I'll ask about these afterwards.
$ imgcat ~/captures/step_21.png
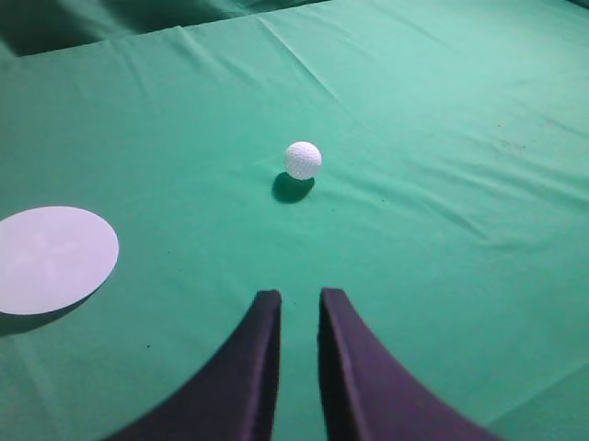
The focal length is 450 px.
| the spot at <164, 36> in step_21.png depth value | 69.6cm |
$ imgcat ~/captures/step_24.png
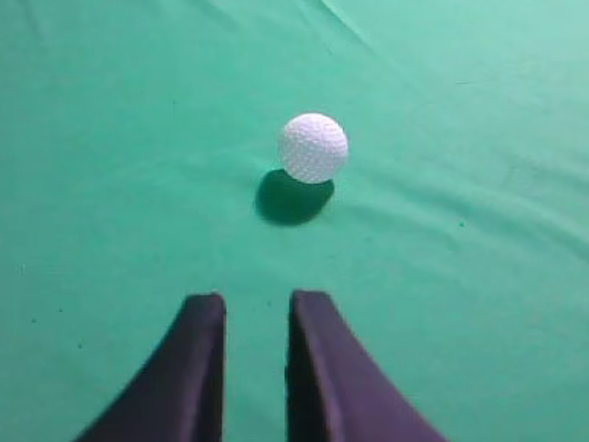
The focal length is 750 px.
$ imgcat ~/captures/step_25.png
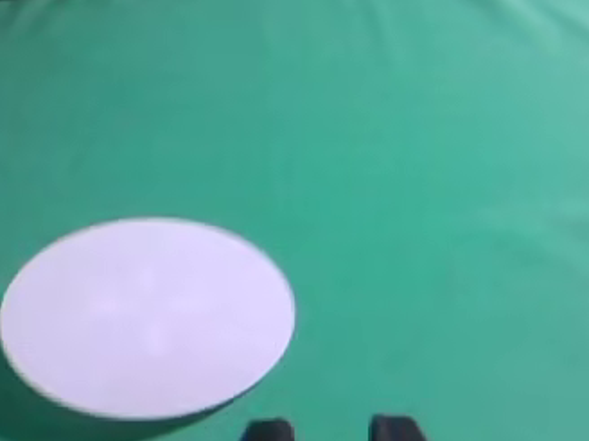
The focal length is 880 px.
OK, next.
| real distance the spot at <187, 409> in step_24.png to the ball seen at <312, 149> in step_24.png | 33.1cm |
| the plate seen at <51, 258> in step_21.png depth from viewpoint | 39.2cm |
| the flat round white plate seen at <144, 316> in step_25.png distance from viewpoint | 36.0cm |
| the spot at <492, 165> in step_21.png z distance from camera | 50.0cm |
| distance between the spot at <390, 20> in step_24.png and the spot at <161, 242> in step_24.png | 28.7cm |
